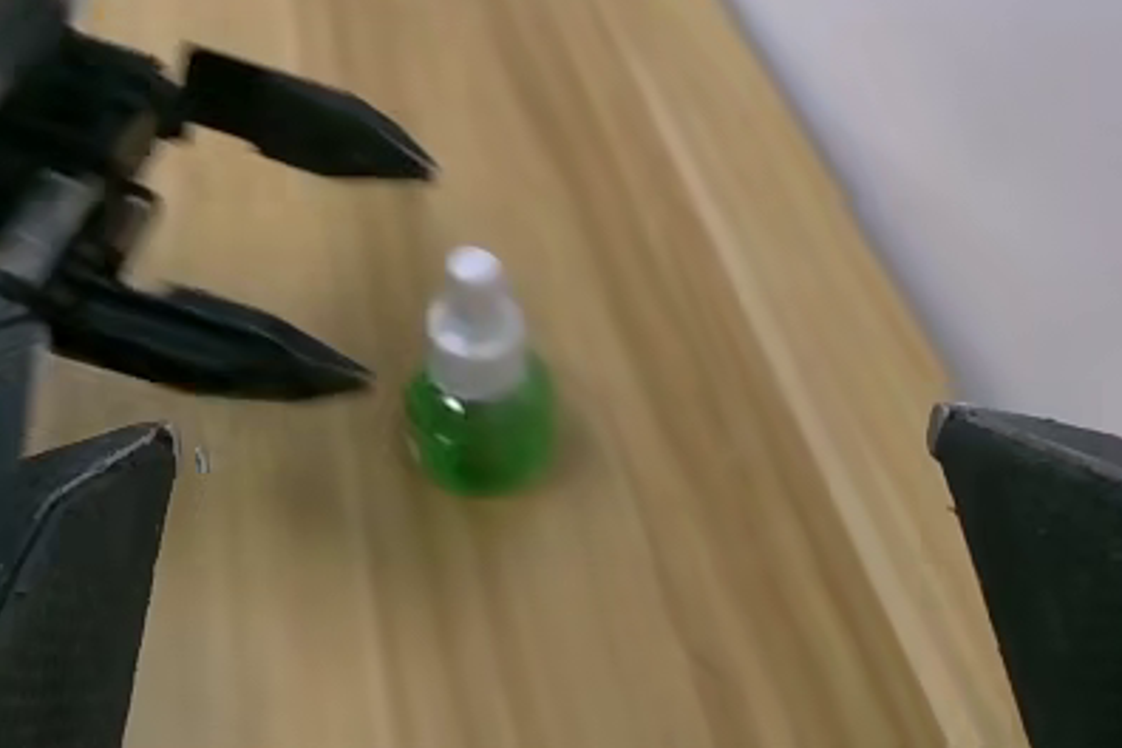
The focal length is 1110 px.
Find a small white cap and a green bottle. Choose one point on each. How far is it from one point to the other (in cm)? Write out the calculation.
Small white cap: pixel (477, 335), depth ≈ 29.7 cm
Green bottle: pixel (483, 392), depth ≈ 31.0 cm
Difference in the image plane ≈ 1.6 cm
Depth difference = 31.0 − 29.7 = 1.3 cm
Straight-line distance = √(difference in the image plane² + depth difference²) = √(1.6² + 1.3²) = 2.1 cm
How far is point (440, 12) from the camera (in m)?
0.504
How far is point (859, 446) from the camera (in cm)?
33.9
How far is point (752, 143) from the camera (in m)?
0.434
